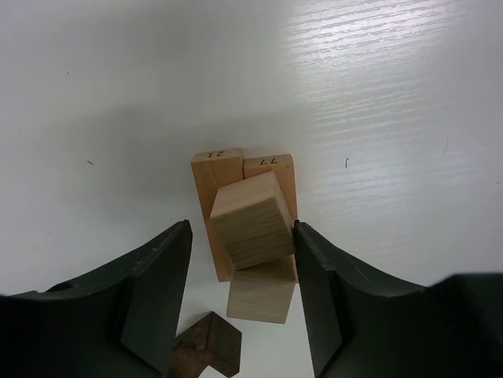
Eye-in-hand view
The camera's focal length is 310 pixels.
(1) The distance from the gripper fingertips to the tan cube @ (250, 218) is what? Give it in cm. Reply in plain English.
Solution: I estimate 2.3 cm.
